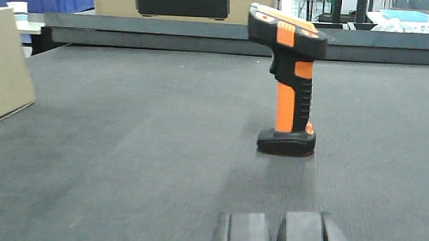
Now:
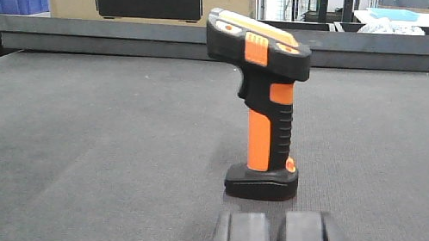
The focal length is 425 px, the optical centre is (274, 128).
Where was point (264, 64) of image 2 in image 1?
[292, 45]
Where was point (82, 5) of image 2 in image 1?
[123, 4]
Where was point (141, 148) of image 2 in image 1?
[186, 119]
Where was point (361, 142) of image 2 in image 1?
[369, 118]
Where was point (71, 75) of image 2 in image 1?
[117, 64]
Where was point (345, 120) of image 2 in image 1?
[355, 102]
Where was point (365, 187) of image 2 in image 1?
[370, 149]
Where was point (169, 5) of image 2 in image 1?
[200, 4]
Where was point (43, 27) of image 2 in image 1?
[89, 24]
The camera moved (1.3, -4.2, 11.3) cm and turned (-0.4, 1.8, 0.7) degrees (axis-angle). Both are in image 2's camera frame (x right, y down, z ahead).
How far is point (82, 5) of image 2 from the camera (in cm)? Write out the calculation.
Match in image 1: (123, 4)
Lens distortion: small
Without the rotation = (123, 4) rotated by (0.4, -1.8, -0.7) degrees = (106, 1)
Parallax in x = 106 - 82 = 24 px
Pixels from centre = 106 - 274 = -168 px
Depth = (focal length * move right - pixels from centre * move ahead) / parallax = (425 * 1.3 - (-168) * 11.3) / 24 = (552.5 - (-1898.4)) / 24 = 2450.9 / 24 = 102.1 cm
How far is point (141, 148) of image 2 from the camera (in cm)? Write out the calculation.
Match in image 1: (186, 119)
Lens distortion: small
Without the rotation = (186, 119) rotated by (0.4, -1.8, -0.7) degrees = (172, 117)
Parallax in x = 172 - 141 = 31 px
Pixels from centre = 172 - 274 = -102 px
Depth = (focal length * move right - pixels from centre * move ahead) / parallax = (425 * 1.3 - (-102) * 11.3) / 31 = (552.5 - (-1152.6)) / 31 = 1705.1 / 31 = 55.0 cm
